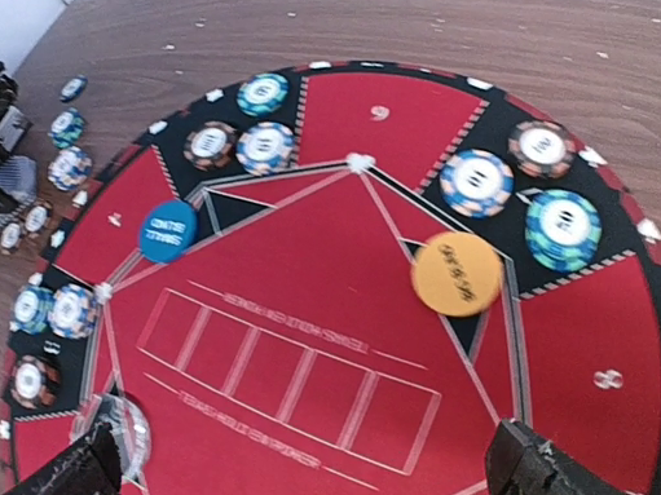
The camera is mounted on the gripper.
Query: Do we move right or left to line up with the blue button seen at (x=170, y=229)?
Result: left
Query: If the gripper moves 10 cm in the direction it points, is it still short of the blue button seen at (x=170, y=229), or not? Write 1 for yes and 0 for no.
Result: 1
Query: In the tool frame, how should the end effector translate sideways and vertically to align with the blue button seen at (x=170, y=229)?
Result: left 9.6 cm, then down 3.9 cm
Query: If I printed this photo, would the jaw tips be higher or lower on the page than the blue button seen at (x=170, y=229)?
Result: lower
